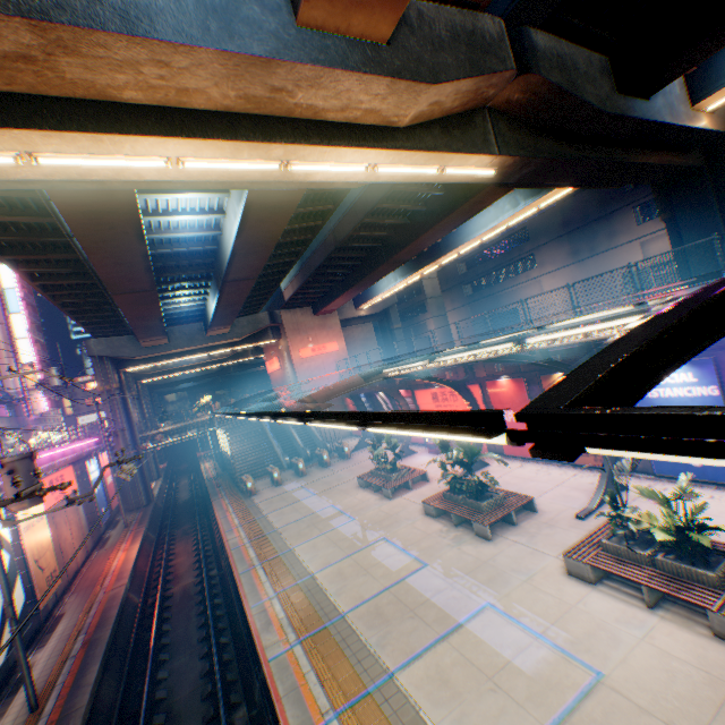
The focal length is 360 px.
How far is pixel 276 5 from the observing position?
684 centimetres

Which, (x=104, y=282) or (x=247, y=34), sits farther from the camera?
(x=104, y=282)

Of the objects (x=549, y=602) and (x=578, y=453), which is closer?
(x=578, y=453)

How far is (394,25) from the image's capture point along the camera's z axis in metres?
7.56

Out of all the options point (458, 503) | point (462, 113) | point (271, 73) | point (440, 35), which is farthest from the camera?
point (458, 503)

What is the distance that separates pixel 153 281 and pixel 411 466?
60.2 feet

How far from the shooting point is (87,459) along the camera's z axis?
26.4 meters

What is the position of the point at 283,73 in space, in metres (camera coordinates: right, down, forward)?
(-1.52, -5.60, 7.01)

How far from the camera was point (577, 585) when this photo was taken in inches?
384

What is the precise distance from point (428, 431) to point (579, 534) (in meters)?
12.4

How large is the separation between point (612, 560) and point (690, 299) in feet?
30.0

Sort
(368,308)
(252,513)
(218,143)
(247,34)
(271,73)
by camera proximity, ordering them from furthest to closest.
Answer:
1. (368,308)
2. (252,513)
3. (218,143)
4. (271,73)
5. (247,34)

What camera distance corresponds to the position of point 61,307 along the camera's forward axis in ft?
73.9

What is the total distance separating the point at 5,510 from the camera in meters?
12.8

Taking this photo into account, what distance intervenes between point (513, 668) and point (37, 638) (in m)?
17.4

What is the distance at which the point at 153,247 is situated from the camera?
17.8 m

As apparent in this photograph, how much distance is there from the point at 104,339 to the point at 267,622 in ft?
98.4

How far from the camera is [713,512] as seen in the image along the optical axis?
11312 millimetres

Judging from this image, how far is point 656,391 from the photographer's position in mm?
13430

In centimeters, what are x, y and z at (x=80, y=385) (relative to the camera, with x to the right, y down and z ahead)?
(-5402, 446, 6956)

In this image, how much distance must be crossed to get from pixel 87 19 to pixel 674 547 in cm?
1547

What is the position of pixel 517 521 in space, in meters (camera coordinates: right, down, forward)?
(5.85, 6.02, 13.72)

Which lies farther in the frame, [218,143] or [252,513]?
[252,513]
